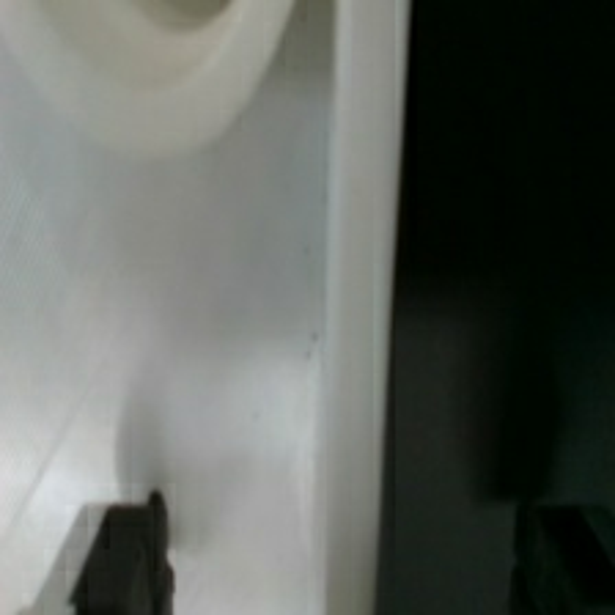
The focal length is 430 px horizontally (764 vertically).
- Tell me the distance between the camera and the spot at pixel (x=42, y=421).
A. 1.0 inches B. 2.1 inches C. 4.2 inches D. 0.5 inches
- C. 4.2 inches
